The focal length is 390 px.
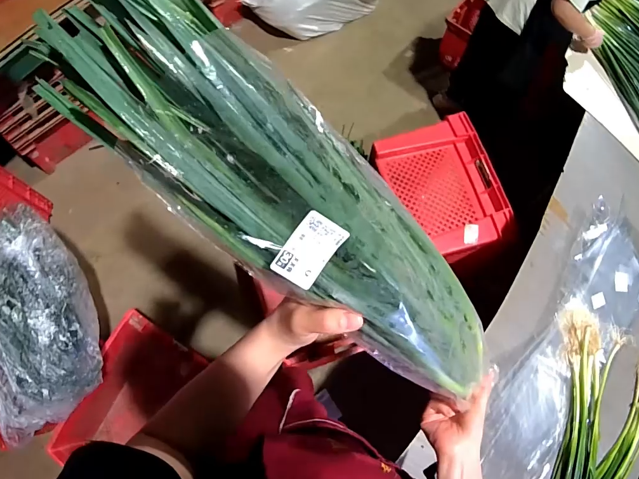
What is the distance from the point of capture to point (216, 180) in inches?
9.17

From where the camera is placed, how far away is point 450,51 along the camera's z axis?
6.532 ft

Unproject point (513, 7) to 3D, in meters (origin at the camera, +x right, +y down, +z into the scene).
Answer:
(0.651, -0.764, 1.011)

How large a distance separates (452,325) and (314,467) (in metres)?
0.17

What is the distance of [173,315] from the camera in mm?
1457

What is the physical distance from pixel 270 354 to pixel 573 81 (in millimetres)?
1287

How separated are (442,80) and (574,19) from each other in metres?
1.07

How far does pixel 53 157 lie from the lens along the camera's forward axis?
1.50 m

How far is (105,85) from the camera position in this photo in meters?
0.20

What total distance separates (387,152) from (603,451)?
1.07 meters

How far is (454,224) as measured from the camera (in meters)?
1.07

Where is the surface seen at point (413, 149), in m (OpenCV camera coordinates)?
(0.288, -0.273, 1.142)

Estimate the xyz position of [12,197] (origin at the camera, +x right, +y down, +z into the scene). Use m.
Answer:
(-1.150, -0.140, 1.118)

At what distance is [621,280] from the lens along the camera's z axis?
2.653 feet

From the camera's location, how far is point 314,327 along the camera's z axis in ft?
0.94

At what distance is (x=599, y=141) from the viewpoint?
0.95m

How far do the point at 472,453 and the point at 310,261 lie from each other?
1.095ft
